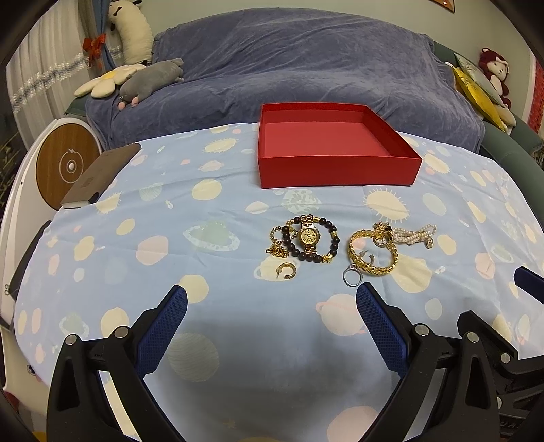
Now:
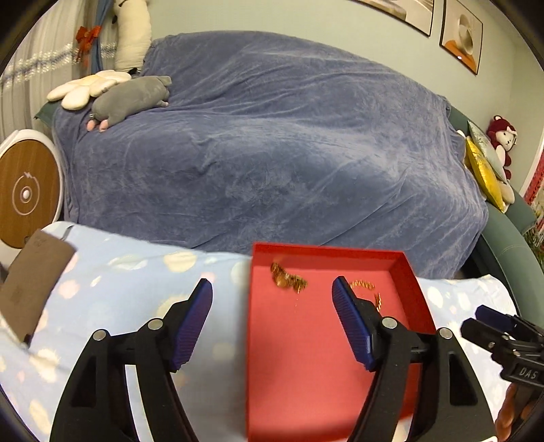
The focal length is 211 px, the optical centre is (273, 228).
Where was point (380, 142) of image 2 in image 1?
[367, 74]
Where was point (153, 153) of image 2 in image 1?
[183, 107]
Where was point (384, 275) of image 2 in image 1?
[359, 124]
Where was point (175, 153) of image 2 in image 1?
[201, 103]
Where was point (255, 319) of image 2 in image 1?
[268, 139]
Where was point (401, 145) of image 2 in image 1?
[386, 75]
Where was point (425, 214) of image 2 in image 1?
[416, 122]
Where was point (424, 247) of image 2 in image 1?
hidden
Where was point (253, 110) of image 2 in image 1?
[256, 68]
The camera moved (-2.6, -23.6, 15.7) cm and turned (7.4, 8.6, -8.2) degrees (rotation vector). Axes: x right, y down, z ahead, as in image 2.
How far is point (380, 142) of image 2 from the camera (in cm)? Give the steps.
Same point in image 1: (367, 74)
Lens distortion: too large to triangulate
Depth by eye ≈ 83.4 cm
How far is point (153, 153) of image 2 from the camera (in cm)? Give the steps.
Same point in image 1: (183, 107)
Lens distortion: too large to triangulate
Depth by eye ≈ 60.4 cm
